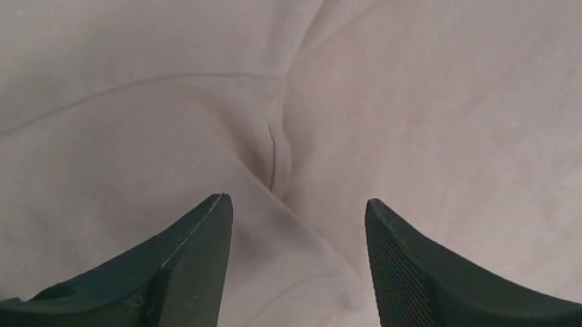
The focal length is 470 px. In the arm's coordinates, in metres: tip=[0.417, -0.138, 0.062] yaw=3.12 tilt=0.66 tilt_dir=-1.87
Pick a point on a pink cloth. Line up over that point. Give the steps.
Pink cloth: pixel (449, 38)
Going straight down, the gripper lands at: (274, 169)
Error right in the image ≈ 0.072 m
Error up in the image ≈ 0.051 m
Image right, in the arm's axes = (cos(yaw), sin(yaw)) = (cos(3.12), sin(3.12)) = (-1.000, 0.022)
Image up, in the arm's axes = (-sin(yaw), cos(yaw)) = (-0.022, -1.000)
Move = error right * image right + error up * image up = 0.072 * (-1.000, 0.022) + 0.051 * (-0.022, -1.000) = (-0.073, -0.049) m
Goal = tip + move = (0.417, -0.138) + (-0.073, -0.049) = (0.344, -0.187) m
Distance to move = sqrt((-0.073)^2 + (-0.049)^2) = 0.088 m
Lined up already (within 0.02 m)? 0.088 >= 0.02, so no
